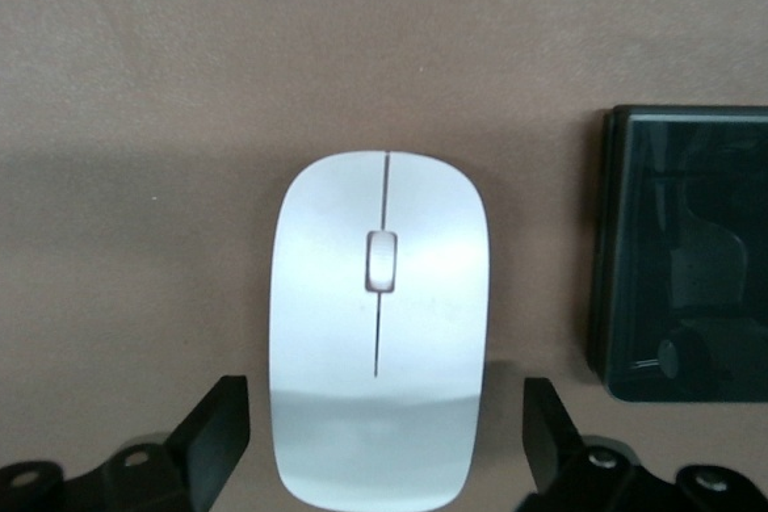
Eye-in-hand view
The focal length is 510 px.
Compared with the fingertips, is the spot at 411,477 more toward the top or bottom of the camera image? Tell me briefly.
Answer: The spot at 411,477 is nearer the bottom of the camera image than the fingertips.
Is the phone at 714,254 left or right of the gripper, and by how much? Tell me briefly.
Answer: About 88 millimetres to the right.
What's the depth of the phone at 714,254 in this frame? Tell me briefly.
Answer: The camera is 132 millimetres from the phone at 714,254.
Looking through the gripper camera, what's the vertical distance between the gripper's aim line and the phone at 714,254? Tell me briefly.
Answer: Move 56 millimetres up.
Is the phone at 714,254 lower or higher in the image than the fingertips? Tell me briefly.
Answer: In the image, the phone at 714,254 appears higher than the fingertips.
